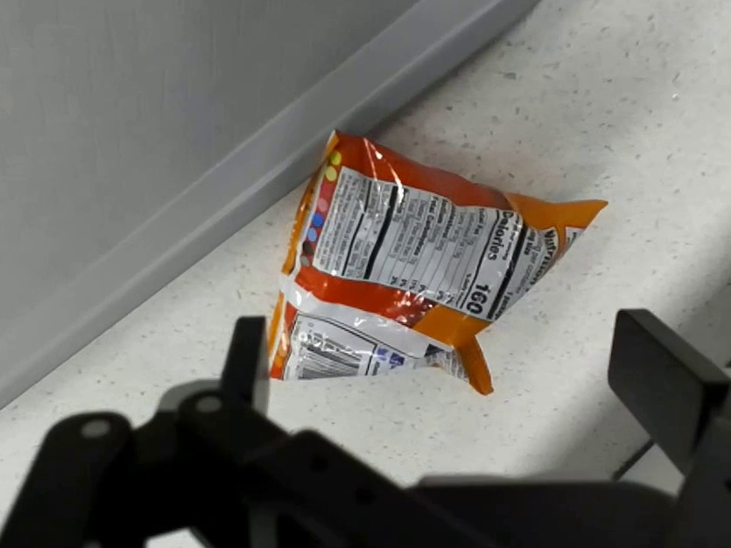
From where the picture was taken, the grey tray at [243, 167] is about 9.4 inches away.
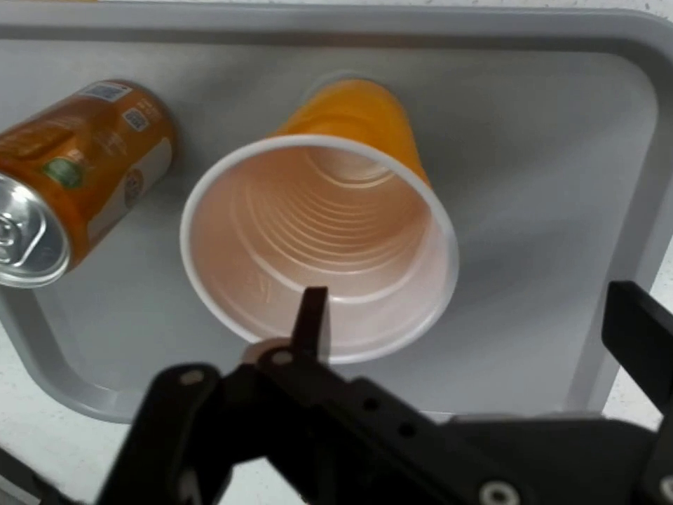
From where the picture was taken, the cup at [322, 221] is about 9.7 inches away.
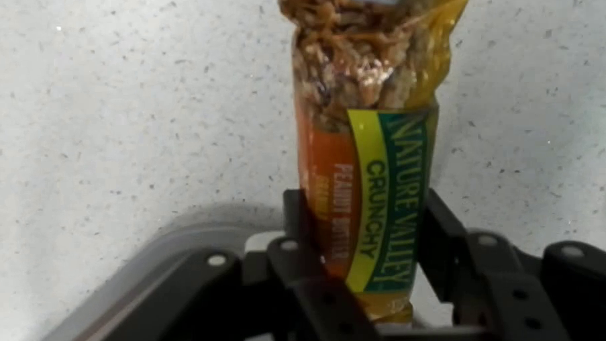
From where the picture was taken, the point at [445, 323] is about 10.9 inches away.
